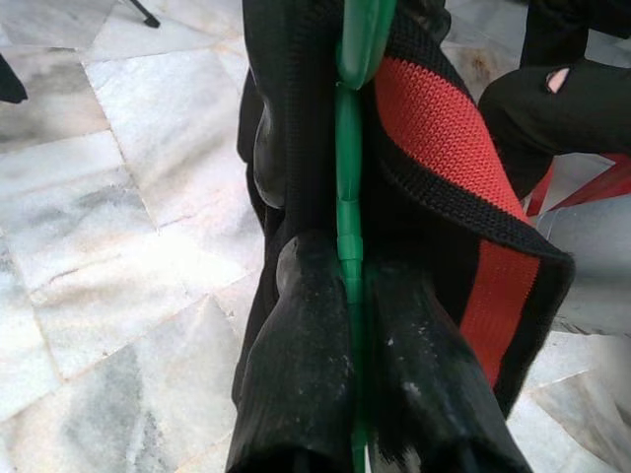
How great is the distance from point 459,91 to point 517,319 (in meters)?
0.049

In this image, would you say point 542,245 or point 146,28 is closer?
point 542,245

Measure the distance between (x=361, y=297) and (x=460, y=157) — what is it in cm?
3.3

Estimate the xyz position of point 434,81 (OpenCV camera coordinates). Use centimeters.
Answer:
(2.2, -2.9, 7.0)

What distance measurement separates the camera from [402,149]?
0.075 m

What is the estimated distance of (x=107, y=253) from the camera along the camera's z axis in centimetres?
83.1

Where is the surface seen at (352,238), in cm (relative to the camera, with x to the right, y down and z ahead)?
(0.8, 0.0, 8.4)

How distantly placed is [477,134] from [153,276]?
0.842m

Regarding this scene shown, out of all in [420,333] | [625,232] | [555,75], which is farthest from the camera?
[555,75]

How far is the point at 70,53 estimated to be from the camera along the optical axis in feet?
3.301

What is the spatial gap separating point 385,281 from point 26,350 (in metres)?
0.897

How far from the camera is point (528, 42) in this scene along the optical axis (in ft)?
2.548

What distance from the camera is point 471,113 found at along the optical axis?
0.074 meters

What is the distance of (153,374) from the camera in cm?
74.8

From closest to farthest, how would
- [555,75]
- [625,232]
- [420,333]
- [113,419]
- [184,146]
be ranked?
[420,333], [625,232], [555,75], [113,419], [184,146]

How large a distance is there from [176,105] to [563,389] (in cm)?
113.3

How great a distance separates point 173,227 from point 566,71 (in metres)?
0.763

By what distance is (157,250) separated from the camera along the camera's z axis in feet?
2.779

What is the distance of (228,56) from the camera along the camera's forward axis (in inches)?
41.61

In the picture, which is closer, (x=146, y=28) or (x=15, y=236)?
(x=15, y=236)

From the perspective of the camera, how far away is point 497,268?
0.077m

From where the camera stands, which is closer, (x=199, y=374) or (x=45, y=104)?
(x=199, y=374)

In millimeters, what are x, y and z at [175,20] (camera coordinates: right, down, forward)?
(-391, -620, 1088)
